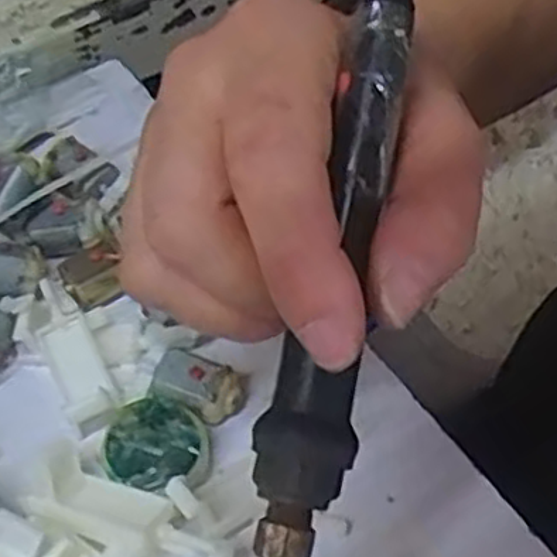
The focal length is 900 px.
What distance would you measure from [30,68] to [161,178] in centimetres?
21.6

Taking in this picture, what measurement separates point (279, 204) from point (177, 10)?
28.0 centimetres

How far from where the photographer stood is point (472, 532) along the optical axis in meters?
0.282

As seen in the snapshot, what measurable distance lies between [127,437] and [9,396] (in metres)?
0.056

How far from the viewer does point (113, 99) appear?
1.290 feet

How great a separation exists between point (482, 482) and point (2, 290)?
0.179 m

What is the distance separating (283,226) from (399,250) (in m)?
0.030

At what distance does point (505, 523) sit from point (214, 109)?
0.166m

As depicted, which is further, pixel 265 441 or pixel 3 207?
pixel 3 207

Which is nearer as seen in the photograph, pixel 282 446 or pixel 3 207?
pixel 282 446

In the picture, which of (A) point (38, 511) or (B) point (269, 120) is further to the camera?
(A) point (38, 511)

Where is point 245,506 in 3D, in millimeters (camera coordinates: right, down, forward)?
(-10, 72, 280)

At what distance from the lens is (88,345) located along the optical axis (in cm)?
30.5

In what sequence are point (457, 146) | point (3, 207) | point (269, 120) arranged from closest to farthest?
point (269, 120) < point (457, 146) < point (3, 207)

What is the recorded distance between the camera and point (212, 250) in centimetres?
19.4

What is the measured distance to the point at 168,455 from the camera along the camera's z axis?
27.7 centimetres

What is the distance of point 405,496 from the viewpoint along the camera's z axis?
28.9cm

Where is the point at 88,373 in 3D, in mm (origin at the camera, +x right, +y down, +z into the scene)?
(-63, 32, 297)

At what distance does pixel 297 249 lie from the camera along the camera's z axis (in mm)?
178

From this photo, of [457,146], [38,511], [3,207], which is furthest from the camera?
[3,207]

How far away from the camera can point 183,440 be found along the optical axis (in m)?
0.282

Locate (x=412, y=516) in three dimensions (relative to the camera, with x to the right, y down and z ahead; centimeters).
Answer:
(4.4, 7.8, 28.6)

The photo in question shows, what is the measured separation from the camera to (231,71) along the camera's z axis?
203mm
